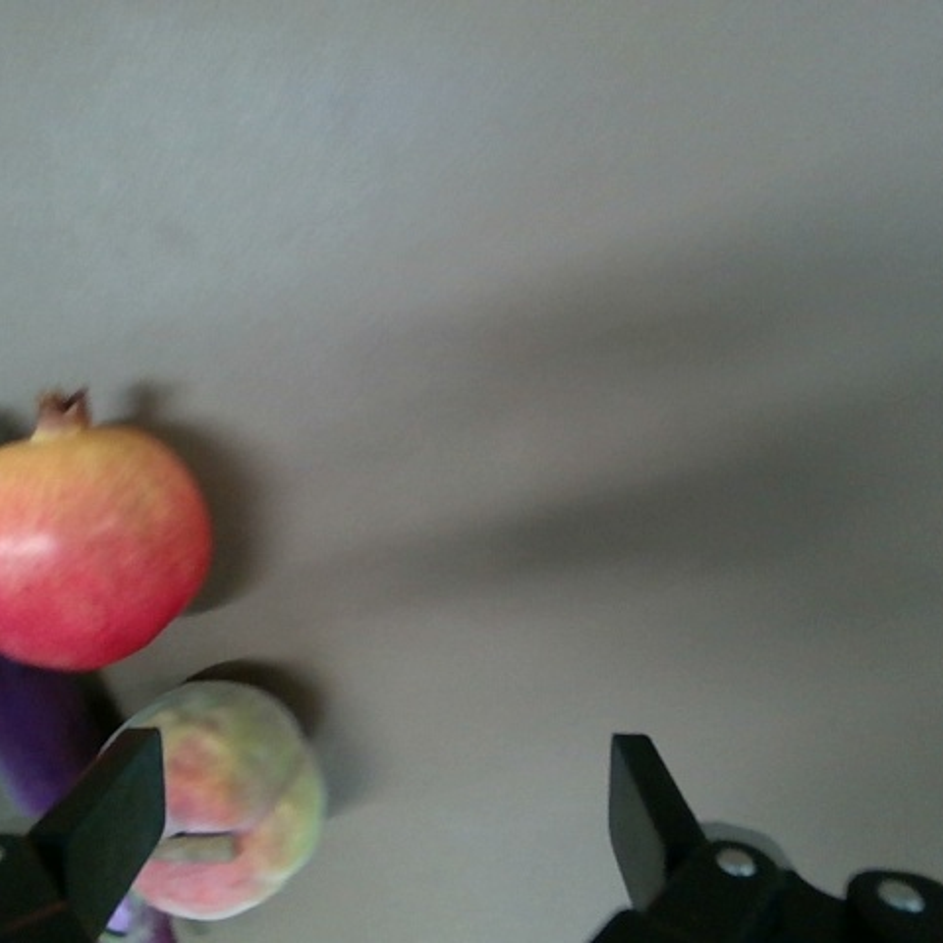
Seen from the camera, does reaching the red-yellow pomegranate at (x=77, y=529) from its left put the hand between the peach and the red-yellow pomegranate?
no
If the red-yellow pomegranate were removed, would the number of items to the right of the gripper, from the camera's view, go down?
no
Were the peach exchanged with an item placed at the very middle of the picture, in which direction, right or left, would the peach be carried?
right
Discarding the one that sits higher in the picture, which of the red-yellow pomegranate or the peach is kept?
the peach
